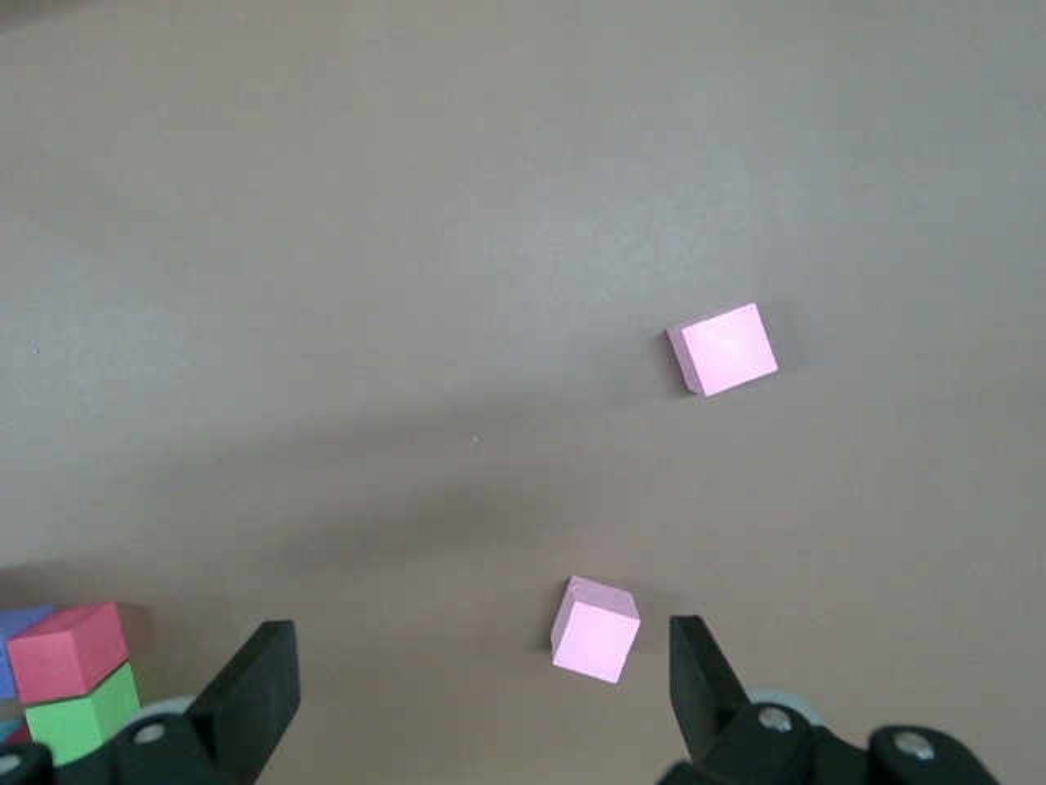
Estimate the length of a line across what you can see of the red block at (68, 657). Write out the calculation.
Real size ≈ 7.9 cm
Endpoints: (58, 612), (78, 695)
Size in the image = √((78 - 58)² + (695 - 612)²) = 85 px
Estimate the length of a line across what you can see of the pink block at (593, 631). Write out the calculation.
Real size ≈ 7.9 cm
Endpoints: (581, 673), (608, 586)
Size in the image = √((608 - 581)² + (673 - 586)²) = 91 px
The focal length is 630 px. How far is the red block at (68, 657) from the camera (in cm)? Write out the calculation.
Depth = focal length · real size / size in the image = 630 · 7.9 / 85 = 58.6 cm
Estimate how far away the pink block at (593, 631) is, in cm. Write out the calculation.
Depth = focal length · real size / size in the image = 630 · 7.9 / 91 = 54.7 cm
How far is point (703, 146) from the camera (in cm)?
55.1
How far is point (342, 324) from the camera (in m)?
0.58
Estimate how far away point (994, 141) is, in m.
0.55
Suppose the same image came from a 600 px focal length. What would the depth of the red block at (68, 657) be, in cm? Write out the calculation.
Depth = focal length · real size / size in the image = 600 · 7.9 / 85 = 55.8 cm
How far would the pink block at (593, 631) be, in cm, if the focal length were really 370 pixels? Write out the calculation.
Depth = focal length · real size / size in the image = 370 · 7.9 / 91 = 32.1 cm
